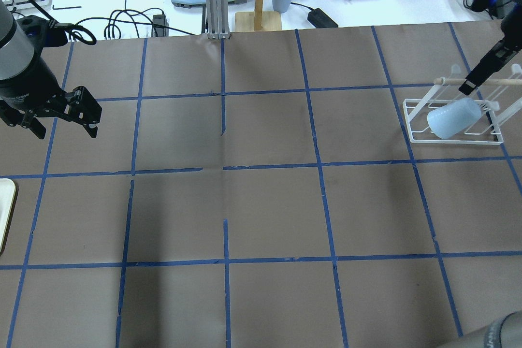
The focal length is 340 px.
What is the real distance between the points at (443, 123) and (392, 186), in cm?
18.1
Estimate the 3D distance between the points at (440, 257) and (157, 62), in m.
0.916
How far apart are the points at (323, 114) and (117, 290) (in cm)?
69.8
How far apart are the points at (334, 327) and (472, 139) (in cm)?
60.5
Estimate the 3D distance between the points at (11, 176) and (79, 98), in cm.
56.1
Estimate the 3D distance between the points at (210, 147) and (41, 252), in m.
0.495
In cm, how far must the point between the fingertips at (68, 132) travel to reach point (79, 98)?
11.9
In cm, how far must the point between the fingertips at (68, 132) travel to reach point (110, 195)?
31.8
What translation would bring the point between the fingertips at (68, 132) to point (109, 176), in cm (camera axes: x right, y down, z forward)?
-3.0, 7.7, 31.5
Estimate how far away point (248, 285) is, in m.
0.759
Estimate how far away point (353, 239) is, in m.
0.792
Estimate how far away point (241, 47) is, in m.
1.044
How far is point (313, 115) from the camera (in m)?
0.936
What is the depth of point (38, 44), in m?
0.438
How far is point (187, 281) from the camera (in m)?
0.771
